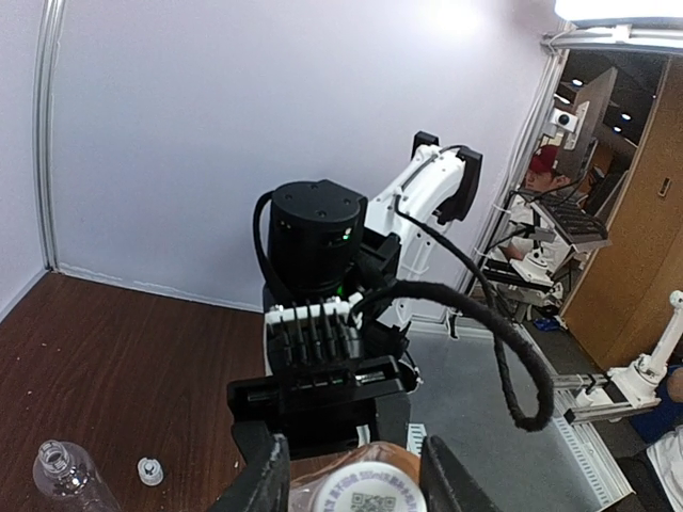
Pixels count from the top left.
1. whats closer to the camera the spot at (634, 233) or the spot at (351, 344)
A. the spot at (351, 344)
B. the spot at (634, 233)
A
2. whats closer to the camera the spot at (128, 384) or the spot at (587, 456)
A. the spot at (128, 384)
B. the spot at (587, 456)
A
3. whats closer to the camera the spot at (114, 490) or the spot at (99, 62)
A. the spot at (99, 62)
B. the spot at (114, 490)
B
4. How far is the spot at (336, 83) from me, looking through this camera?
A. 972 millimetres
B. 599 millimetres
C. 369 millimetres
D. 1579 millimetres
B
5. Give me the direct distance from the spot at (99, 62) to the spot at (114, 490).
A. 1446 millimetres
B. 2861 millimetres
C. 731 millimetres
C
